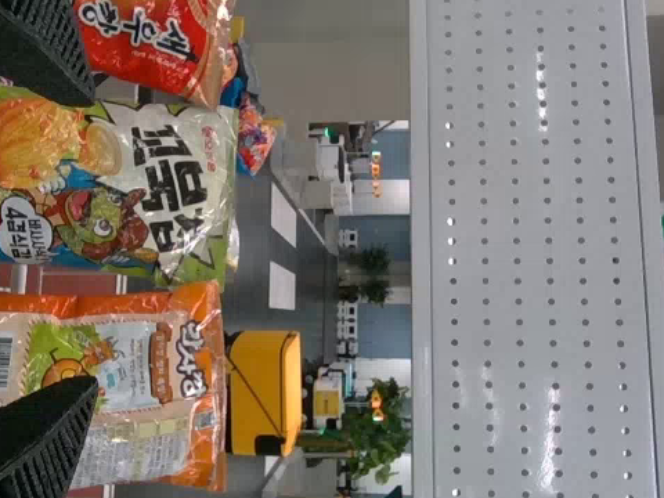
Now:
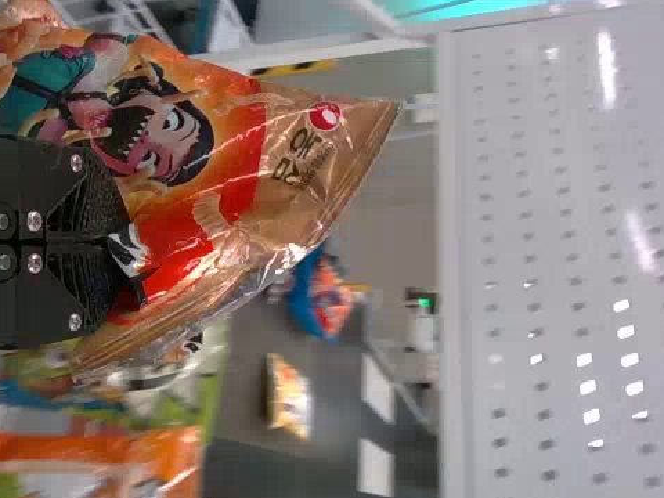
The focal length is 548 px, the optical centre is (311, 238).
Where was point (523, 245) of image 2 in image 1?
[477, 130]
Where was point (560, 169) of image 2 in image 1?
[510, 65]
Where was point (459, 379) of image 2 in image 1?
[425, 234]
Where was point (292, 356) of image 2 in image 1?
hidden
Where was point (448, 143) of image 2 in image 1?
[419, 34]
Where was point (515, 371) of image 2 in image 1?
[466, 228]
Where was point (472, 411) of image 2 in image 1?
[434, 257]
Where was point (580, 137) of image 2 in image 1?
[527, 36]
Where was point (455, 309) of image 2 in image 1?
[423, 181]
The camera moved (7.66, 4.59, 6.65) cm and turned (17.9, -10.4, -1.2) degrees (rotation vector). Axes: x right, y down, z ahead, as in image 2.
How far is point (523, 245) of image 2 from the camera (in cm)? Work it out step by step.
Same point in image 1: (477, 130)
Lens distortion: small
With the camera's turn undone = (477, 130) rotated by (-17.9, 10.4, 1.2) degrees = (592, 307)
Parallax in x = 592 - 523 = 69 px
Pixels from centre = 592 - 311 = 281 px
Depth = (focal length * move right - pixels from centre * move ahead) / parallax = (548 * 7.66 - 281 * 6.65) / 69 = (4197.68 - 1868.65) / 69 = 2329.03 / 69 = 33.8 cm
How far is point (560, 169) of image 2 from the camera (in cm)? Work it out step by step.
Same point in image 1: (510, 65)
Lens distortion: small
With the camera's turn undone = (510, 65) rotated by (-17.9, 10.4, 1.2) degrees = (621, 240)
Parallax in y = 240 - 169 = 71 px
Pixels from centre = 240 - 238 = 2 px
Depth = (focal length * move down - pixels from centre * move ahead) / parallax = (548 * 4.59 - 2 * 6.65) / 71 = (2515.32 - 13.3) / 71 = 2502.02 / 71 = 35.2 cm
